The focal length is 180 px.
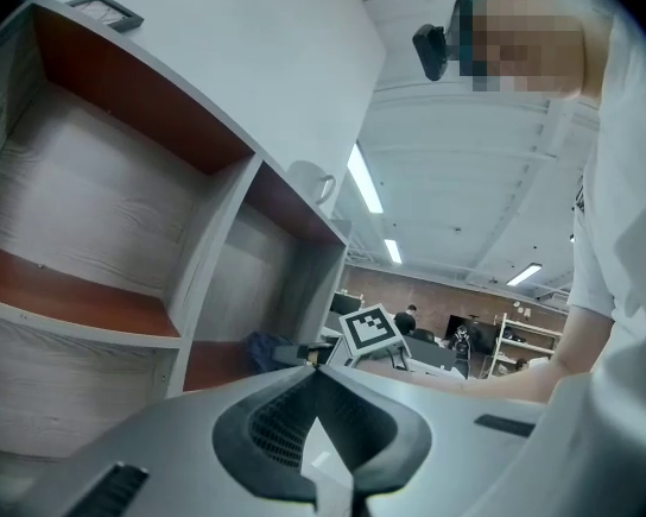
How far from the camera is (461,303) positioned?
4123 millimetres

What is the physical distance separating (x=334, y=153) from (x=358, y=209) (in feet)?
9.81

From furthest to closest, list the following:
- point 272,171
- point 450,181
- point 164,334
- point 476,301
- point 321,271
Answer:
point 476,301
point 450,181
point 321,271
point 272,171
point 164,334

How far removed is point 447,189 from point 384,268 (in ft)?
11.29

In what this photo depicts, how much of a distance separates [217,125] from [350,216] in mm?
3732

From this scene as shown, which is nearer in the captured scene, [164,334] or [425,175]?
[164,334]

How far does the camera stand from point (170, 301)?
0.17 meters

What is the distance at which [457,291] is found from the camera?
4279 millimetres

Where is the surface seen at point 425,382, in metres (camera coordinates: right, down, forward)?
(0.121, 0.141, 0.164)

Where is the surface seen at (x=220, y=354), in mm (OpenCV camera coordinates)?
(-174, 160, 251)

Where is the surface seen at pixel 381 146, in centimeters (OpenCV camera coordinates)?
(69.1, -132.5, 191.9)

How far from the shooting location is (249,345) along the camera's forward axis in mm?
260

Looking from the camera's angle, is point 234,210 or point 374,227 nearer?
point 234,210

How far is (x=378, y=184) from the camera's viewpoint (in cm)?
257.1

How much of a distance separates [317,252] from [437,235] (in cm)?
364.4

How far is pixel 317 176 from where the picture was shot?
0.32 meters

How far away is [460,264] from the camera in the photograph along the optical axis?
390.6cm

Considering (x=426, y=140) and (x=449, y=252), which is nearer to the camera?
(x=426, y=140)

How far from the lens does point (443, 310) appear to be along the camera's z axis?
4277mm

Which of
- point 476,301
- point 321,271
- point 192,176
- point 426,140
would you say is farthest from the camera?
point 476,301

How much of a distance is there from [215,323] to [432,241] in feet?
13.54

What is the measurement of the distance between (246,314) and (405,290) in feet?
17.44

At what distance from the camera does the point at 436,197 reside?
92.40 inches
